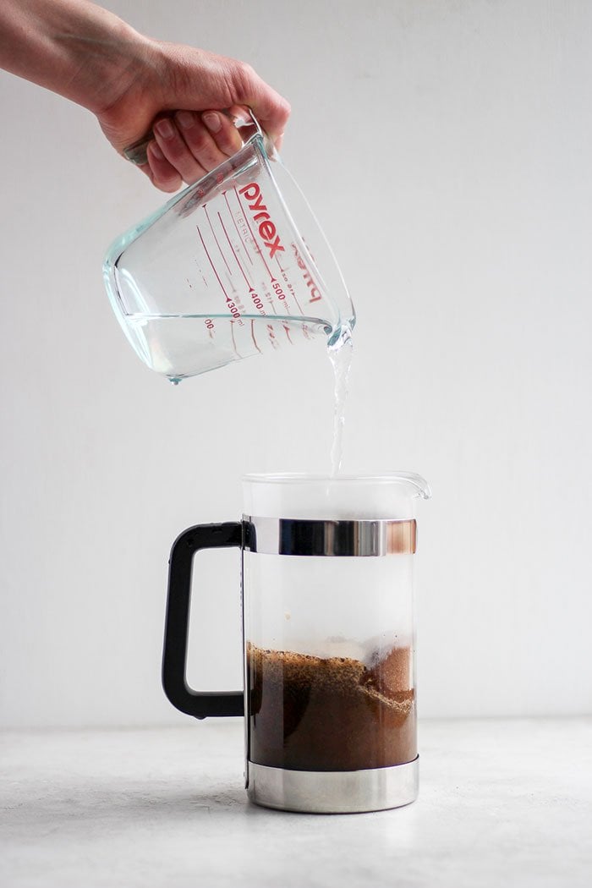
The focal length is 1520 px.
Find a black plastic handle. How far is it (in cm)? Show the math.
Pixel: (182, 622)
Opposite edges: (191, 715), (196, 525)
Size in the image = sqrt((196 - 191)^2 + (715 - 525)^2) = 190 px
Actual size ≈ 11.5 cm
Depth = focal length * actual size / size in the image = 1520 * 11.5 / 190 = 92.0 cm
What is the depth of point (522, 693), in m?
1.140
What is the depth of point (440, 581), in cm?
113.3
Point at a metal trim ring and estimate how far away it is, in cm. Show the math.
Pixel: (330, 536)
Opposite edges: (245, 536), (415, 538)
Size in the image = sqrt((415 - 245)^2 + (538 - 536)^2) = 170 px
Actual size ≈ 9.9 cm
Depth = focal length * actual size / size in the image = 1520 * 9.9 / 170 = 88.5 cm
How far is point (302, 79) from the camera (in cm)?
111.4
